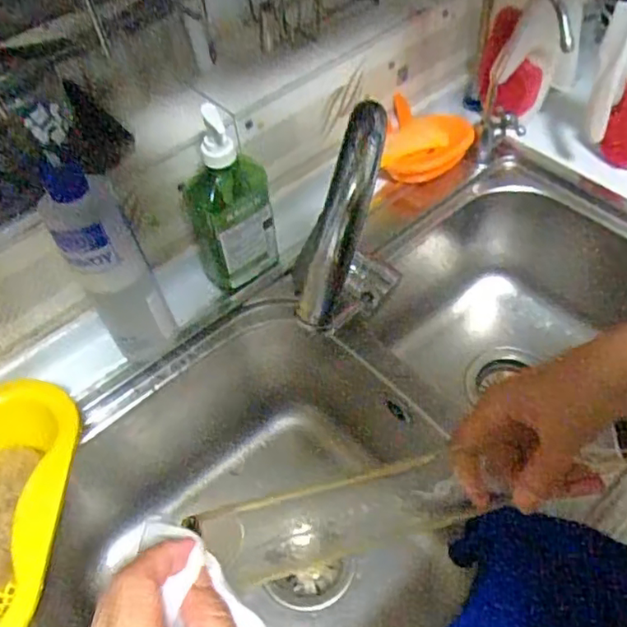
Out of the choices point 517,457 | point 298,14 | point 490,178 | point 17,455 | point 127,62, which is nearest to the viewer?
point 517,457

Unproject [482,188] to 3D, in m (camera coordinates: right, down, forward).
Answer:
(0.213, -0.157, 0.760)

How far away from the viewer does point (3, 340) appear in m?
0.575

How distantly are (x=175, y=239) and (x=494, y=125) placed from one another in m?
0.426

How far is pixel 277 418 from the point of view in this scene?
767mm

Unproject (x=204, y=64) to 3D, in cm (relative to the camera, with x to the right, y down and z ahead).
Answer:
(-11.9, -27.2, 65.7)

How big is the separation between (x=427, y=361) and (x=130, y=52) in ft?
1.697

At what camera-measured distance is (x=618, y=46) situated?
0.623 metres

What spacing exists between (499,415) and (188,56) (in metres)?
0.484

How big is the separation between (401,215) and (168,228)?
0.319m

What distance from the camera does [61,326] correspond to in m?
0.607

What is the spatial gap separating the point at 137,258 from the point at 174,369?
0.132 m

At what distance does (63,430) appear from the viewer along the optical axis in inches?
20.37

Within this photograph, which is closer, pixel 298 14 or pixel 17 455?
pixel 17 455

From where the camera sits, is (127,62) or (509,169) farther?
(509,169)

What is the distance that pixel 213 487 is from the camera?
751 mm

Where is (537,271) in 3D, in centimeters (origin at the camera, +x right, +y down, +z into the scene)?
(31.8, -6.0, 85.3)

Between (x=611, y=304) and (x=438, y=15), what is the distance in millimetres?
451

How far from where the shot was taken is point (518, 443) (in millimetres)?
386

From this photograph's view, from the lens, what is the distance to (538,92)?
76.8 cm

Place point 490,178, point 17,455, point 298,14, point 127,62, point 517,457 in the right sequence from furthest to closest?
point 490,178 > point 298,14 > point 127,62 > point 17,455 > point 517,457

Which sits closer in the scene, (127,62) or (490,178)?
(127,62)

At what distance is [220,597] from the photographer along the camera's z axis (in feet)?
0.916
